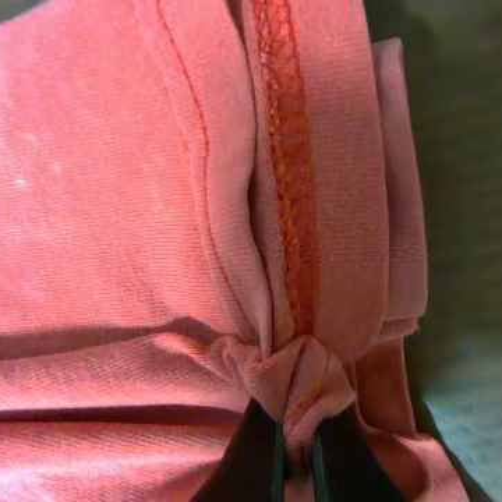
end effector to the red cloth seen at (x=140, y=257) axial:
1.1 centimetres
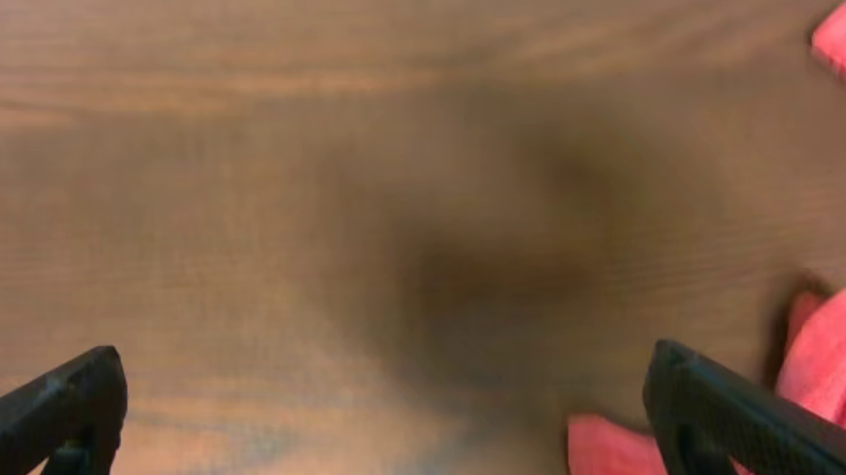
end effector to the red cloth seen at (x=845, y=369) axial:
9.6 centimetres
